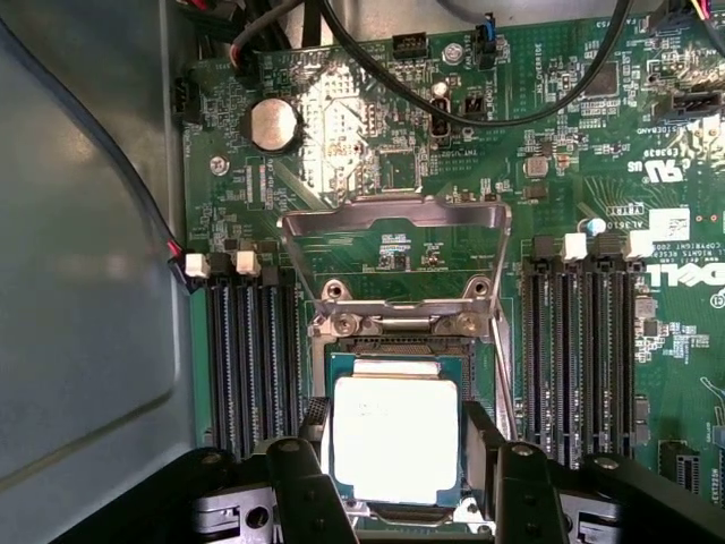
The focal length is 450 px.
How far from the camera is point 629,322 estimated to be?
158mm

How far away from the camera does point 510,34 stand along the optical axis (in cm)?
16.4

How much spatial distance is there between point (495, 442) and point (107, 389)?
121 mm

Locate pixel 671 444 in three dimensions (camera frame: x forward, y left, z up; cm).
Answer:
(15.9, -11.2, -6.1)

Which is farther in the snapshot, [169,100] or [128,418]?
[169,100]

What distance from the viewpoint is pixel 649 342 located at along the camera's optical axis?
16.1 cm

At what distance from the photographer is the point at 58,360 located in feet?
0.41

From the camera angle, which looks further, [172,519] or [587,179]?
[587,179]

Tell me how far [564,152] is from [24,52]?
17.0cm

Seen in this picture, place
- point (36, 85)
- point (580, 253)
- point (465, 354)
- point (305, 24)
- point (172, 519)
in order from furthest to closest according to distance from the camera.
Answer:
1. point (305, 24)
2. point (465, 354)
3. point (580, 253)
4. point (36, 85)
5. point (172, 519)

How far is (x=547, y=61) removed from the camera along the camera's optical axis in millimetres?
163

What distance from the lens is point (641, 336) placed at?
6.36 inches

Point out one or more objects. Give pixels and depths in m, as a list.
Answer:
- cpu (394, 438): 0.138 m
- socket (397, 339): 0.171 m

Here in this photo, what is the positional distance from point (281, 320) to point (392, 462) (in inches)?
2.77

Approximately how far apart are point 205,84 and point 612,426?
0.680ft

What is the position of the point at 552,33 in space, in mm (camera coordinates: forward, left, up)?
(162, -70, 89)

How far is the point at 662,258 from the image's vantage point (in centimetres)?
15.9

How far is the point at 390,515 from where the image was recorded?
153 millimetres
